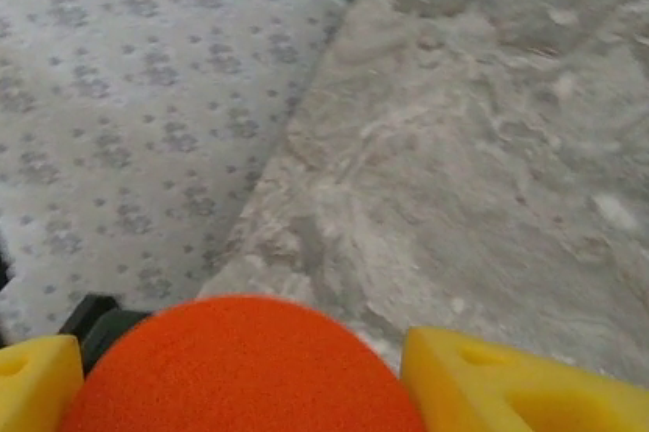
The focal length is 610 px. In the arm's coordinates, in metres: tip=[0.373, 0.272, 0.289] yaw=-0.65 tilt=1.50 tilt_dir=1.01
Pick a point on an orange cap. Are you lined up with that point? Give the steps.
Orange cap: at (236, 398)
Spot straight below the gripper: (243, 360)
Offset right in the image ≈ 0.004 m
Offset up in the image ≈ -0.011 m
Image right, in the arm's axes = (cos(yaw), sin(yaw)) = (cos(-0.65), sin(-0.65)) = (0.796, -0.605)
Image up, in the arm's axes = (-sin(yaw), cos(yaw)) = (0.605, 0.796)
Move = offset right × image right + offset up × image up = 0.004 × (0.796, -0.605) + (-0.011) × (0.605, 0.796) = (-0.003, -0.011) m
New position = tip + move = (0.373, 0.272) + (-0.003, -0.011) = (0.370, 0.261) m
Distance to move = √((-0.003)² + (-0.011)²) = 0.011 m
Lined up (within 0.02 m)? 0.011 < 0.02, so yes
